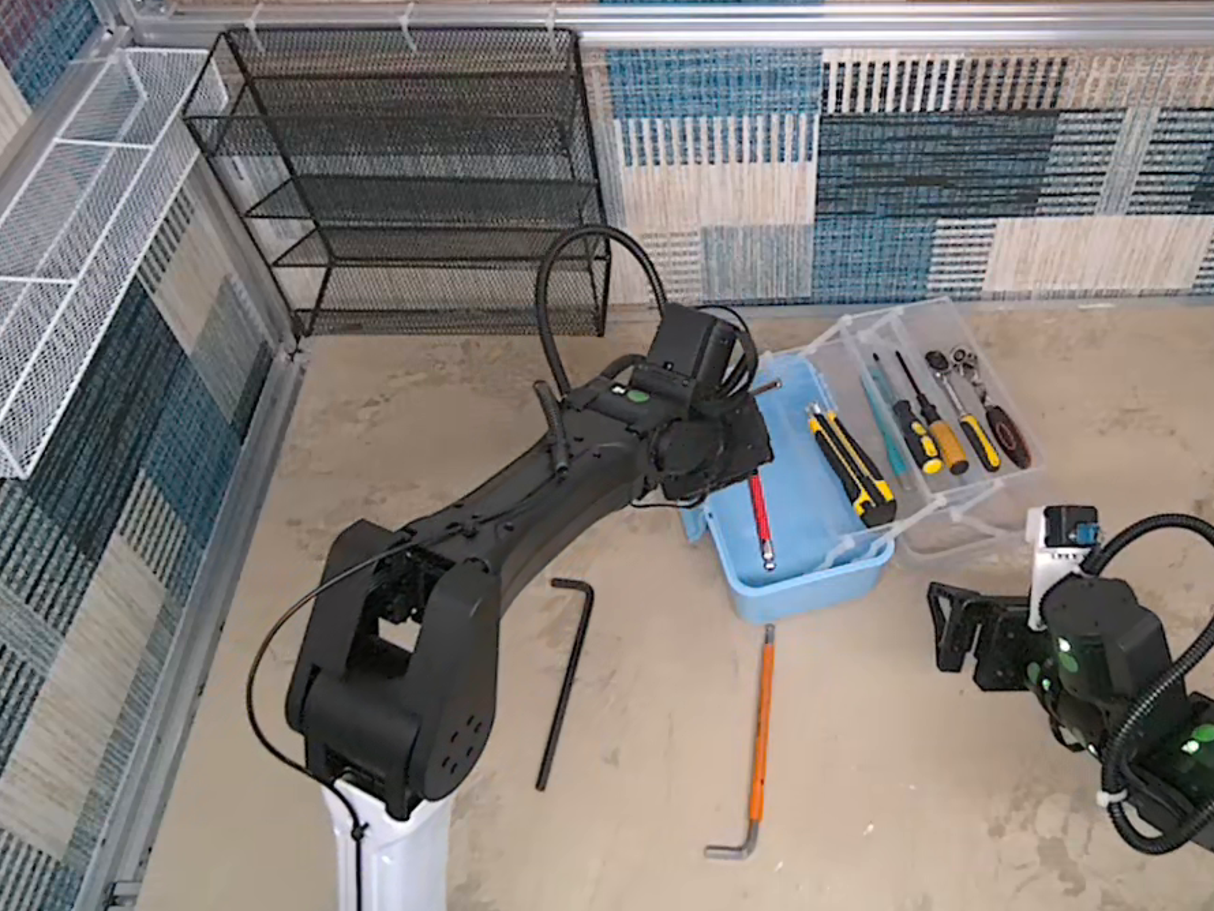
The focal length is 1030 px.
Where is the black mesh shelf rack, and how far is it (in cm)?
(393, 179), 112.6 cm
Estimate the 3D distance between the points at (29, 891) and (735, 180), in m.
0.90
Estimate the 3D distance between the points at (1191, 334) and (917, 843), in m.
0.70
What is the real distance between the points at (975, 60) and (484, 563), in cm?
74.8
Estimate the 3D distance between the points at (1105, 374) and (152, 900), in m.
1.05
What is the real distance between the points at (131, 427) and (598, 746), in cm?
53.0
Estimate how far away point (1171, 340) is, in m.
1.21
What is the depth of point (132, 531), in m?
0.96
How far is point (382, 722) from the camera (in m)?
0.52
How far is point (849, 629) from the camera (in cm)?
95.7
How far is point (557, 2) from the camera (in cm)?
95.8
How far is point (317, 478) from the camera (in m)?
1.10
